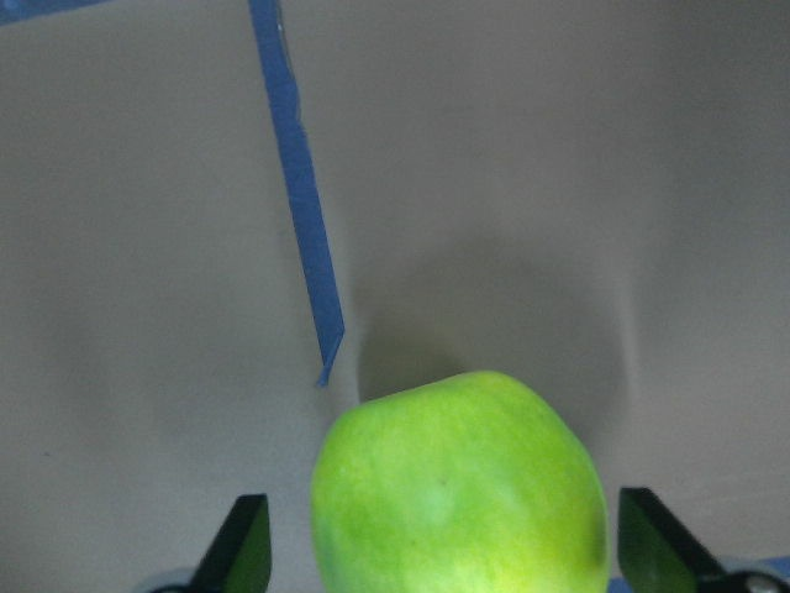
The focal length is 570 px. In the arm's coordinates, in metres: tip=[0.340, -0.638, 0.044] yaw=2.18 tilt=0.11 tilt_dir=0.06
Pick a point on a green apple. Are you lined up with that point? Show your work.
Green apple: pixel (453, 484)
Spot straight below the gripper: (441, 507)
Offset right in the picture ~ 0.003 m
Offset up in the picture ~ 0.014 m
Picture right, in the arm's axes = (cos(yaw), sin(yaw)) = (cos(2.18), sin(2.18)) = (-0.572, 0.820)
Picture up, in the arm's axes = (-sin(yaw), cos(yaw)) = (-0.820, -0.572)
Move = offset right * picture right + offset up * picture up = 0.003 * (-0.572, 0.820) + 0.014 * (-0.820, -0.572) = (-0.013, -0.006) m
Goal = tip + move = (0.340, -0.638) + (-0.013, -0.006) = (0.327, -0.644) m
Distance to move = sqrt((-0.013)**2 + (-0.006)**2) = 0.014 m
Lined up (within 0.02 m)? 0.014 < 0.02, so yes
